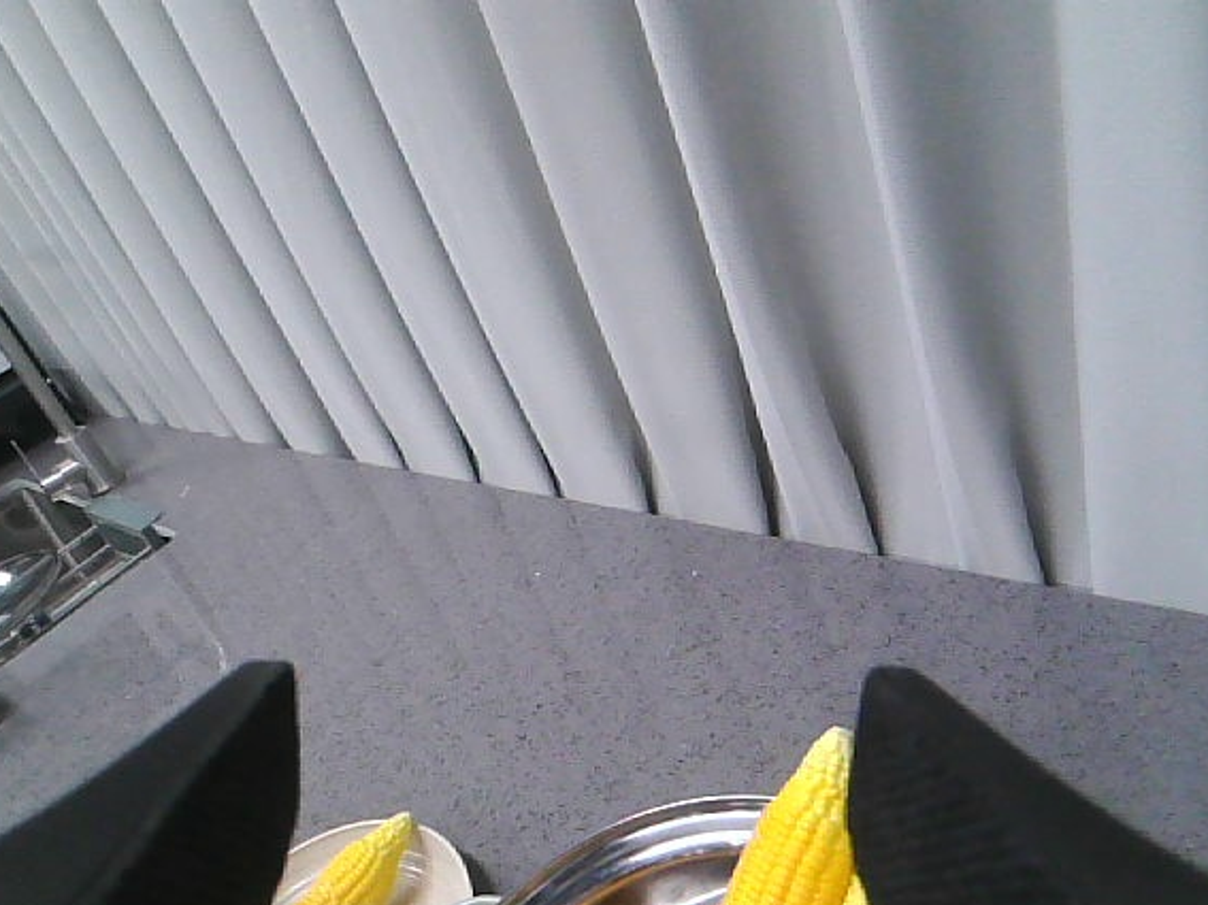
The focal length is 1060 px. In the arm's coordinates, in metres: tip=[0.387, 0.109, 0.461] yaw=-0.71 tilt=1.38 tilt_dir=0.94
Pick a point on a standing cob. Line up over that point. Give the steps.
Standing cob: pixel (765, 897)
Spot straight below the gripper: below the image
Error right in the image ~ -0.020 m
Error up in the image ~ 0.157 m
Image right, in the arm's axes = (cos(yaw), sin(yaw)) = (cos(-0.71), sin(-0.71)) = (0.758, -0.652)
Image up, in the arm's axes = (-sin(yaw), cos(yaw)) = (0.652, 0.758)
Move = error right * image right + error up * image up = -0.020 * (0.758, -0.652) + 0.157 * (0.652, 0.758) = (0.087, 0.132) m
Target = tip + move = (0.387, 0.109) + (0.087, 0.132) = (0.474, 0.241) m
Length of the move = sqrt(0.087**2 + 0.132**2) = 0.158 m
Lined up before the move (within 0.02 m)? 0.158 >= 0.02, so no
